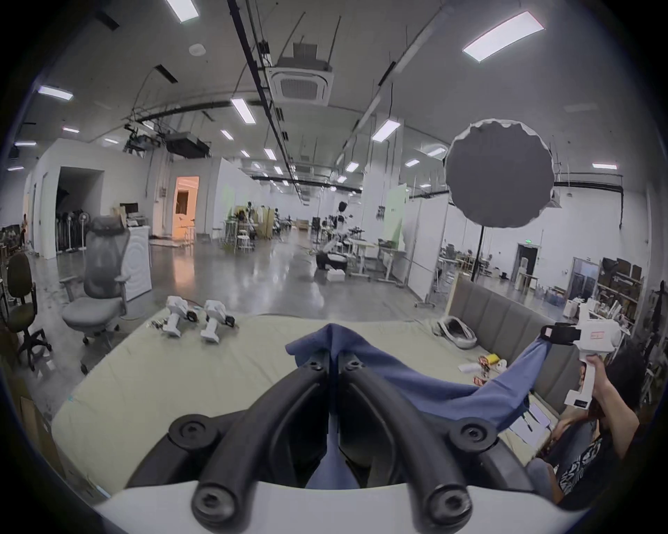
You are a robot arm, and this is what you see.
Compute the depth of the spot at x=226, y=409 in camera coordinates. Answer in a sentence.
I'd say 45.9 cm.
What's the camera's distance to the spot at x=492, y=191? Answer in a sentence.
The depth is 99.7 cm.
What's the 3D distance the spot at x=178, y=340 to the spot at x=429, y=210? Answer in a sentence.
I get 372.1 cm.
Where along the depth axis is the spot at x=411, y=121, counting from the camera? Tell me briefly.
517.8 cm or so.
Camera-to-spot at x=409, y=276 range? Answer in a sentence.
I'd estimate 382.0 cm.
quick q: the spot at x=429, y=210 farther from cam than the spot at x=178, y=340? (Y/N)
Y
